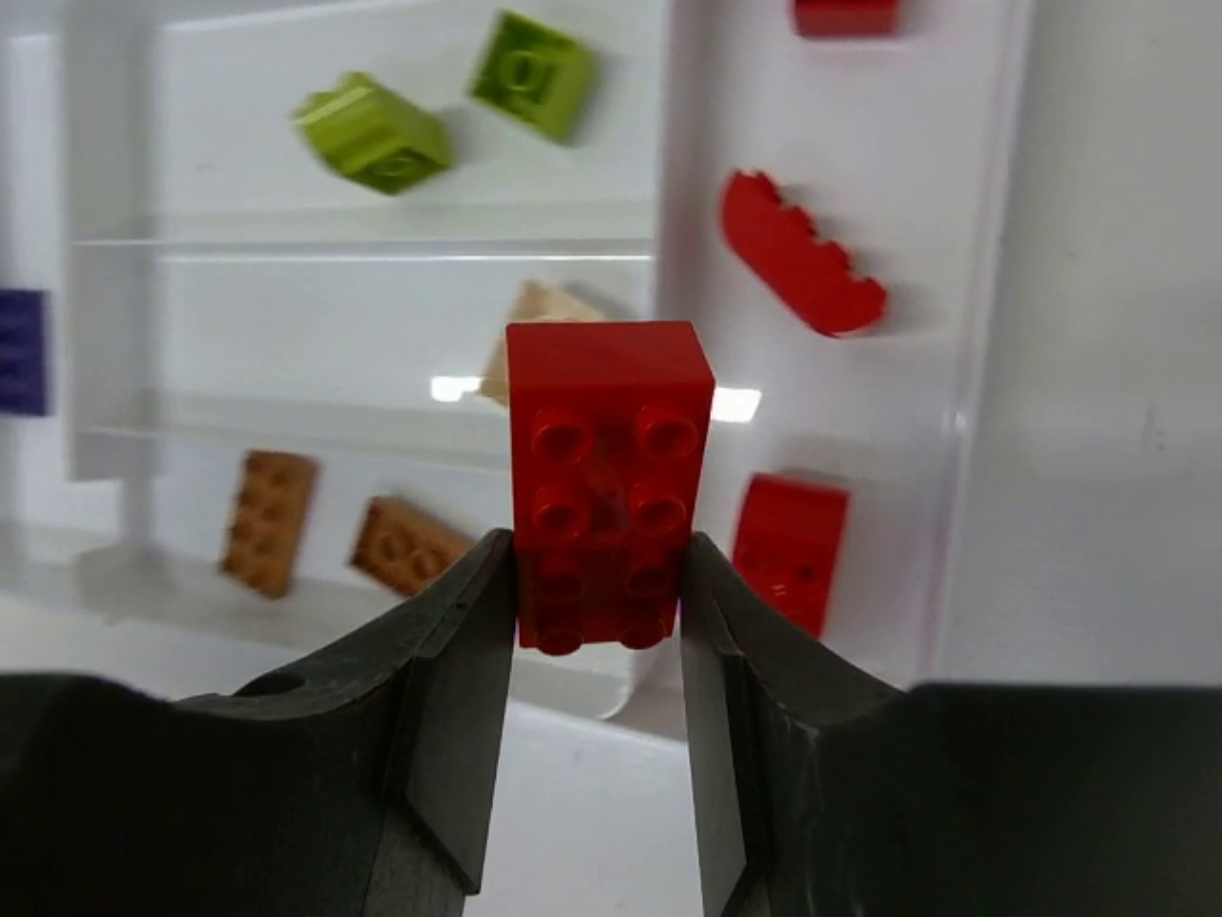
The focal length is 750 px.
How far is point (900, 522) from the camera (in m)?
0.249
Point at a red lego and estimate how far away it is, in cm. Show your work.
Position in the image: (608, 396)
Endpoints: (514, 490), (697, 483)
Size in pixels = sqrt((697 - 514)^2 + (490 - 483)^2) = 183 px
True size ≈ 3.0 cm
Depth = focal length * true size / size in pixels = 750 * 3.0 / 183 = 12.3 cm
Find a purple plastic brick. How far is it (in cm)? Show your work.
Position in the image: (23, 323)
Endpoints: (24, 291), (24, 415)
Size in pixels = 415 - 291 = 124 px
True size ≈ 6.2 cm
Depth = focal length * true size / size in pixels = 750 * 6.2 / 124 = 37.5 cm
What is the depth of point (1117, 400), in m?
0.227
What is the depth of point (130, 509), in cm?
35.1
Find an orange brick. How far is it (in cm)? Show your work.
Position in the image: (277, 478)
Endpoints: (252, 587), (284, 453)
Size in pixels = sqrt((284 - 252)^2 + (587 - 453)^2) = 138 px
True size ≈ 6.2 cm
Depth = focal length * true size / size in pixels = 750 * 6.2 / 138 = 33.7 cm
